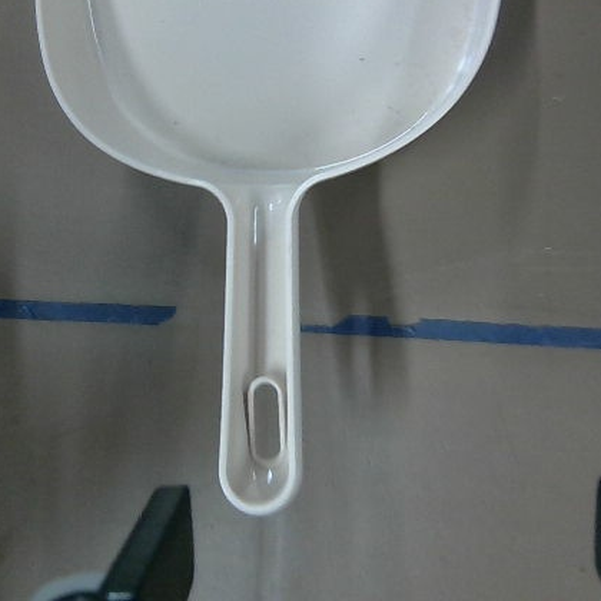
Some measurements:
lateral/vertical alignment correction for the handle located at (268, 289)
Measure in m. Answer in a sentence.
Before approaching the handle, the arm must first move 0.037 metres left and 0.037 metres up.

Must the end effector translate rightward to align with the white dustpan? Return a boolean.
false

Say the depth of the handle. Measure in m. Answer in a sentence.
The estimated depth of the handle from the camera is 0.237 metres.

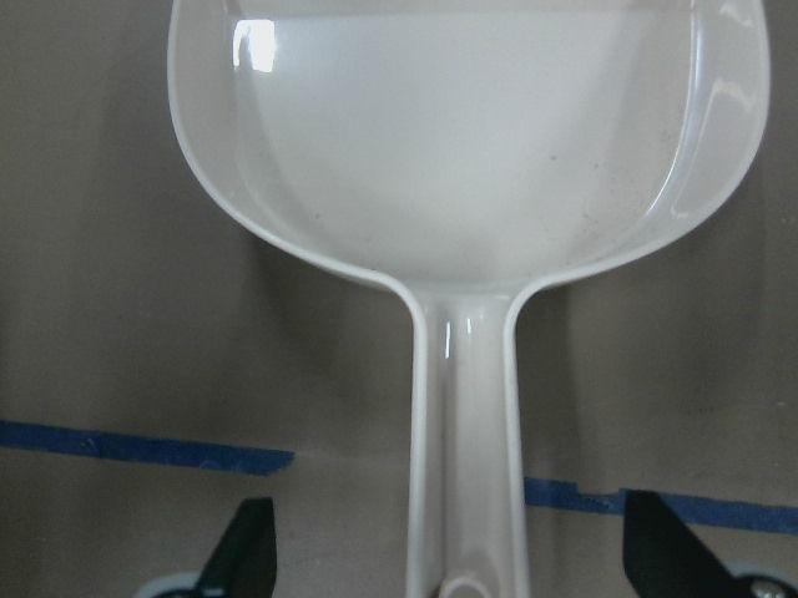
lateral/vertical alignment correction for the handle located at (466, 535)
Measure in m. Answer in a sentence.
Before approaching the handle, the arm must first move 0.005 metres right and 0.002 metres down.

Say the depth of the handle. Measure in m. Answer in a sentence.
The estimated depth of the handle from the camera is 0.149 metres.

